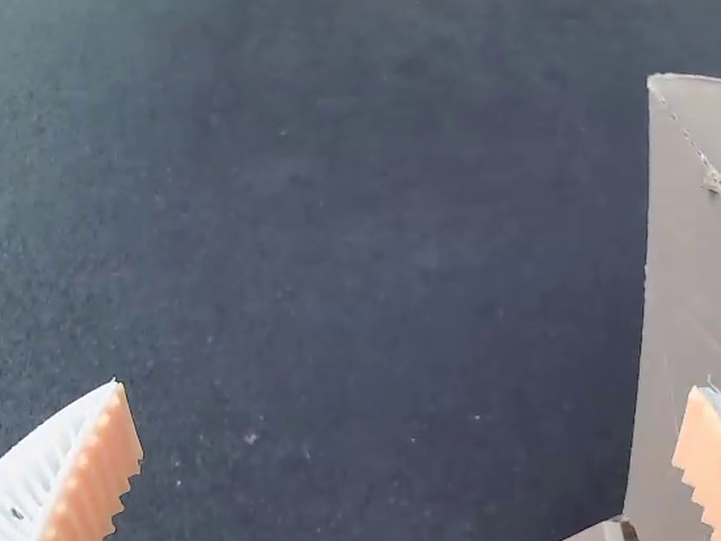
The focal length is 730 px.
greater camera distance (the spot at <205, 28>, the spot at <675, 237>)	The spot at <205, 28>
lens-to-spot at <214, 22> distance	41.3 centimetres
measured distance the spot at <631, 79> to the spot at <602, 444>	24.7 centimetres
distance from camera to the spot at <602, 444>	29.6 centimetres
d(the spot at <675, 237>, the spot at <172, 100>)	29.0 centimetres
